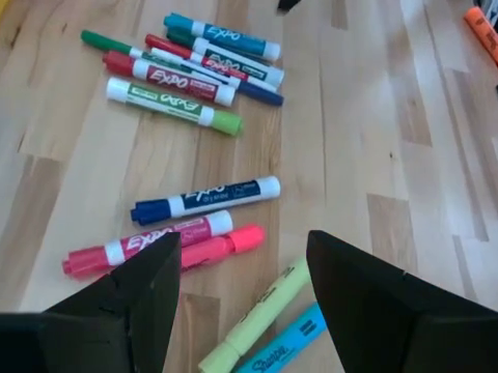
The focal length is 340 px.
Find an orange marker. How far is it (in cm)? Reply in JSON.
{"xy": [476, 20], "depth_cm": 48.3}
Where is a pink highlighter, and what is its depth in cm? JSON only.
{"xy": [206, 253], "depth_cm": 24.2}
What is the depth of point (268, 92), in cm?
32.8
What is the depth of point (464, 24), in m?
0.49
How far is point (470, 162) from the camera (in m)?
0.37
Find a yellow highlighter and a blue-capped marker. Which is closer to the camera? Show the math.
Yellow highlighter: pixel (271, 309), depth ≈ 23.4 cm
Blue-capped marker: pixel (220, 197), depth ≈ 26.1 cm
Compare the depths: 23.4 < 26.1
Answer: yellow highlighter
